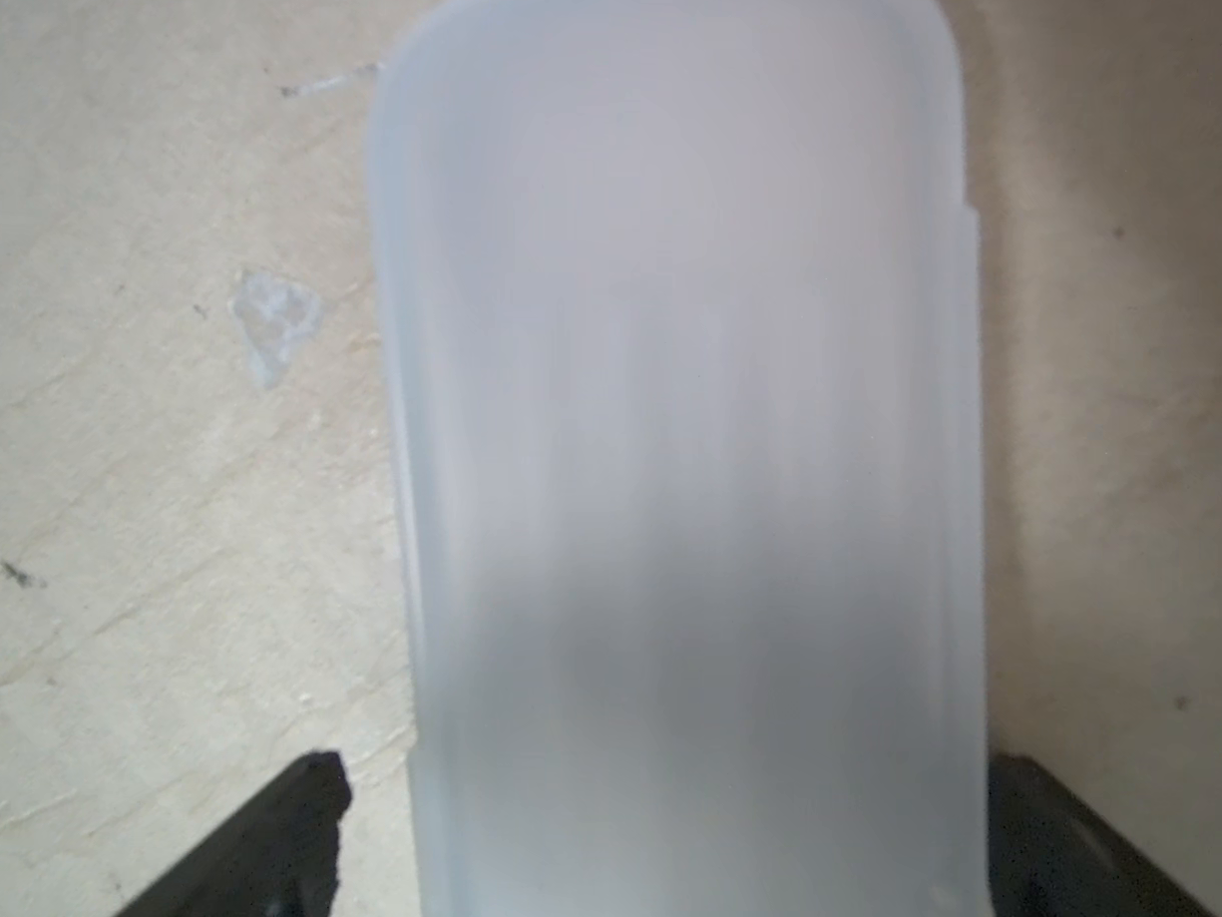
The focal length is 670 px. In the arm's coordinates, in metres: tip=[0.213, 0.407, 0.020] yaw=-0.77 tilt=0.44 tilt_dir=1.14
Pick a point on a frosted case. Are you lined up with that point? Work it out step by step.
Frosted case: at (679, 343)
Going straight down, the gripper lands at: (676, 759)
Gap right in the picture ≈ 0.001 m
Gap up in the picture ≈ 0.061 m
Picture right, in the arm's axes = (cos(yaw), sin(yaw)) = (cos(-0.77), sin(-0.77)) = (0.718, -0.696)
Picture up, in the arm's axes = (-sin(yaw), cos(yaw)) = (0.696, 0.718)
Move = gap right × picture right + gap up × picture up = 0.001 × (0.718, -0.696) + 0.061 × (0.696, 0.718) = (0.043, 0.043) m
New position = tip + move = (0.213, 0.407) + (0.043, 0.043) = (0.256, 0.450) m
Length of the move = √(0.043² + 0.043²) = 0.061 m
Lined up (within 0.02 m)? 0.061 ≥ 0.02, so no
